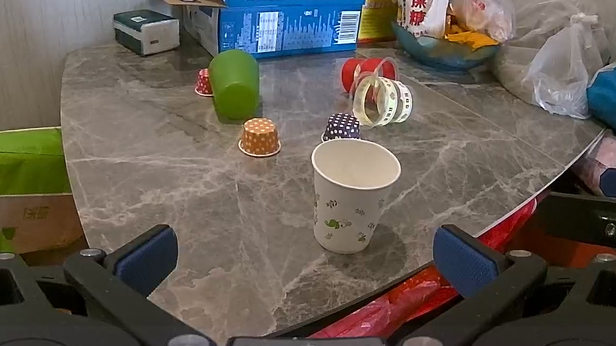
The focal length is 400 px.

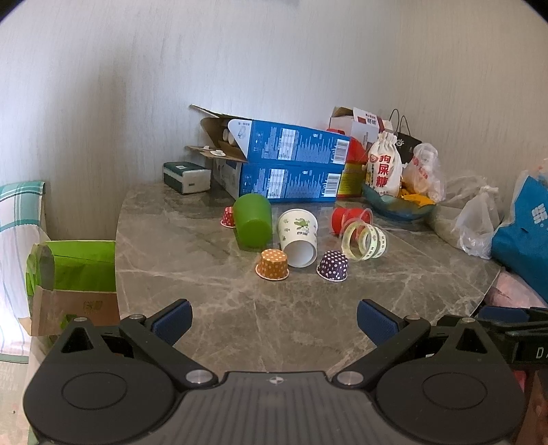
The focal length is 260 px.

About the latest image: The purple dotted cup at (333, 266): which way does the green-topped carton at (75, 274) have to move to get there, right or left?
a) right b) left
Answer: a
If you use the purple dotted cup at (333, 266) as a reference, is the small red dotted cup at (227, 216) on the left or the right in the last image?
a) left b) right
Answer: a
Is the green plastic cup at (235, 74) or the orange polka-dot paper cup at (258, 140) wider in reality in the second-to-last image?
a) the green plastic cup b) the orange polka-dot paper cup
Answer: a
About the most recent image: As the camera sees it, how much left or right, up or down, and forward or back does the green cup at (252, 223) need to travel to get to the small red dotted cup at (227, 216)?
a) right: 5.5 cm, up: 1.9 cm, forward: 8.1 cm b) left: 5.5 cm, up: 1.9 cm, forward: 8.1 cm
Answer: b
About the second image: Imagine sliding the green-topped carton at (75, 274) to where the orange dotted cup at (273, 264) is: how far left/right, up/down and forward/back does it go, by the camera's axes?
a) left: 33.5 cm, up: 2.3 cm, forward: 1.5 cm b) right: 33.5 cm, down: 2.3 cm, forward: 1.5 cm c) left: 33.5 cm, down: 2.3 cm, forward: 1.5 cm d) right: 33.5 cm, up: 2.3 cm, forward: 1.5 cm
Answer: d
